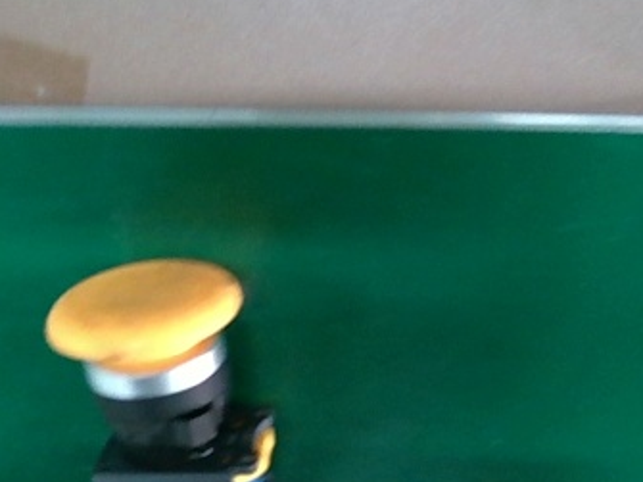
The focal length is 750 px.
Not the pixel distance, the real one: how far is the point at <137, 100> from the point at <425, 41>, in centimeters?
8.7

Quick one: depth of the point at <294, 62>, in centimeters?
22.5

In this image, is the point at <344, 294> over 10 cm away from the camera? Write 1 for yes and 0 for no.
1

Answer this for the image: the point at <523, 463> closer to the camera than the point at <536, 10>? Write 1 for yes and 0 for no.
1

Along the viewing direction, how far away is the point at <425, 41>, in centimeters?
22.0

